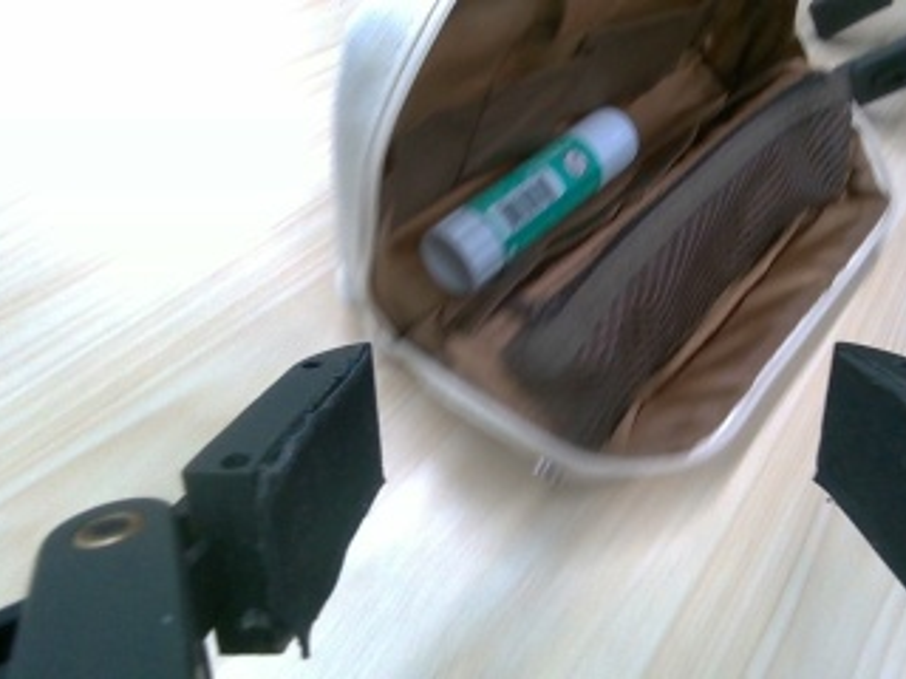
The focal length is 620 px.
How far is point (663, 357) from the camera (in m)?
0.191
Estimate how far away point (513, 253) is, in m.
0.207
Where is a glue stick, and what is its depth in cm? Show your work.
Location: (508, 216)
Edge pixels: (510, 172), (552, 225)
Apparent size = sqrt((552 - 510)**2 + (225 - 172)**2) = 68 px
Real size ~ 2.3 cm
Distance from the camera = focal length * real size / apparent size = 620 * 2.3 / 68 = 21.0 cm
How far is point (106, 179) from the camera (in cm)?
22.9
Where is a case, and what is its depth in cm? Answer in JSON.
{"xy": [612, 357], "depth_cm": 16.5}
